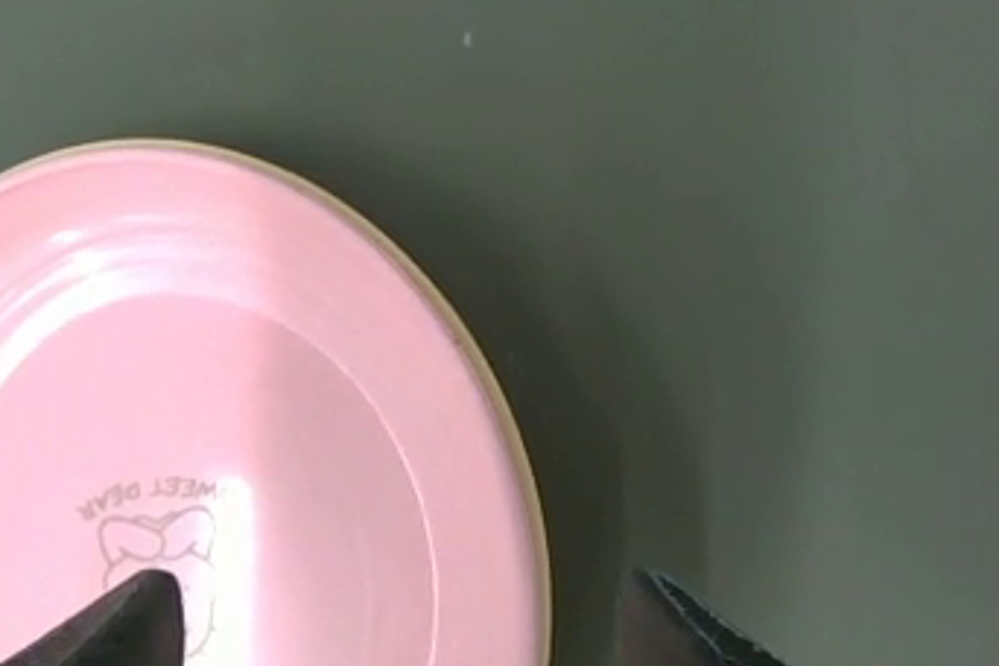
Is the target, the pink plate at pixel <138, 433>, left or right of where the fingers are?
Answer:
left
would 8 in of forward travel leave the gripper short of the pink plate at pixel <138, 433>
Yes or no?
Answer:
no
